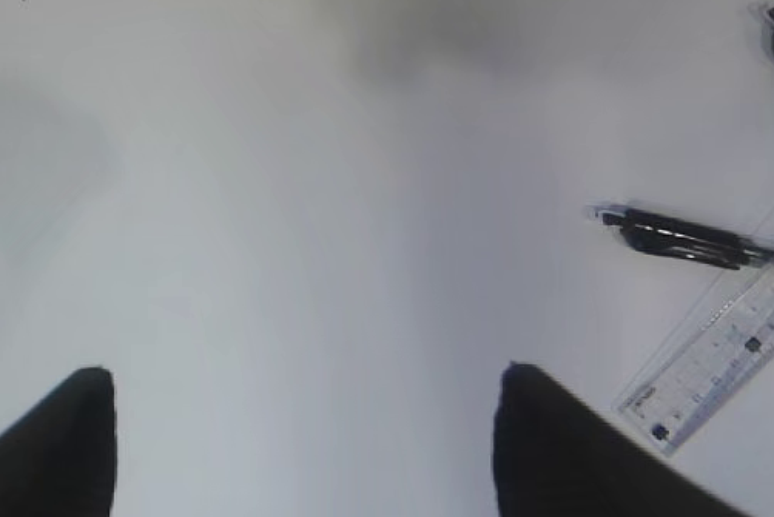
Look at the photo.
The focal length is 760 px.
Query: How far away does the pen at [676, 233] sit from the point where this was shot?
A. 301 mm B. 463 mm
Result: A. 301 mm
Query: sideways offset the pen at [676, 233] vs gripper
A. 148 mm to the right B. 148 mm to the left
Result: A. 148 mm to the right
